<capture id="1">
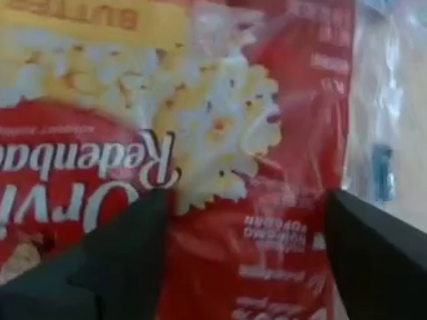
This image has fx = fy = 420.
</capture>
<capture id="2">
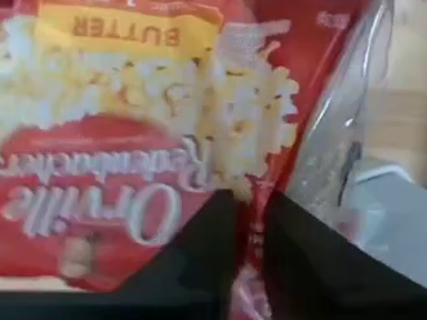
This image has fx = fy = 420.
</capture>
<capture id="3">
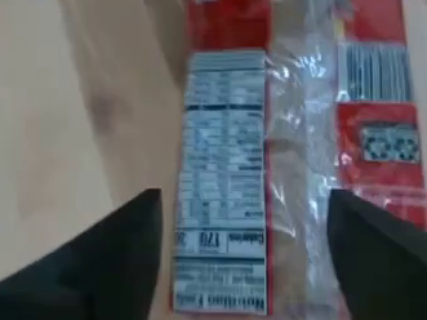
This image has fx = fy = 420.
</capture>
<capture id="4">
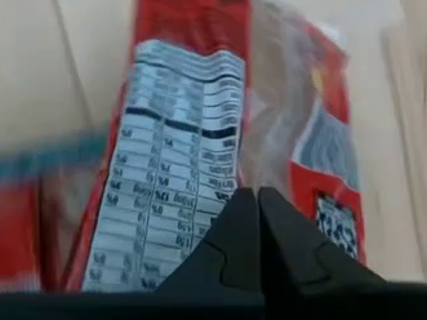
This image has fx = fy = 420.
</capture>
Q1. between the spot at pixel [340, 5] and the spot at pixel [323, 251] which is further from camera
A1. spot at pixel [340, 5]

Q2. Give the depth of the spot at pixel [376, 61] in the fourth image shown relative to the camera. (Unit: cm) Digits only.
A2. 28.8

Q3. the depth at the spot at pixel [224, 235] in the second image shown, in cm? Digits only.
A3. 8.0

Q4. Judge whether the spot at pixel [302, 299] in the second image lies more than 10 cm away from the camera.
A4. No.

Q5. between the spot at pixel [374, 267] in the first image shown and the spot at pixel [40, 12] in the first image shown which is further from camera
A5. spot at pixel [40, 12] in the first image shown

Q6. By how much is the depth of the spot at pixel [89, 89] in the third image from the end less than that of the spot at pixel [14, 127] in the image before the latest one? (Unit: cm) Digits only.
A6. 7.4

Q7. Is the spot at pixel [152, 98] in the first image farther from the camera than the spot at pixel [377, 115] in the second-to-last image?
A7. No.

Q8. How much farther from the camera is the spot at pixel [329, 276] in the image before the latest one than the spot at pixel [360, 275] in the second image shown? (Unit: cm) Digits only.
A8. 10.9

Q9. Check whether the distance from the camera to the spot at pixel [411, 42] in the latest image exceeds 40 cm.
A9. No.

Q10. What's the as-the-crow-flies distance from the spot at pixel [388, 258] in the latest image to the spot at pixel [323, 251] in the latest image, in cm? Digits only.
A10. 26.5

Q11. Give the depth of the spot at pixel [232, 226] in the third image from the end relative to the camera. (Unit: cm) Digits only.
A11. 8.5

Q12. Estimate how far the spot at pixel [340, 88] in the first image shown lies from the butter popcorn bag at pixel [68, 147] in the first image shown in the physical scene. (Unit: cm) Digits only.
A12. 7.3

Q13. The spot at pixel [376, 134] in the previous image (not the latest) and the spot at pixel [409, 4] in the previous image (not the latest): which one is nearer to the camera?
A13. spot at pixel [376, 134] in the previous image (not the latest)

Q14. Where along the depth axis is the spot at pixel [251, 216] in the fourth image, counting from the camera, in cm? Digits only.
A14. 8.9

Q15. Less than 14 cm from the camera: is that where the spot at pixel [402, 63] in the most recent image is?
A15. No.

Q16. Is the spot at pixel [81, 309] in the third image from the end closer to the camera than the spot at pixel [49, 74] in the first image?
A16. Yes.

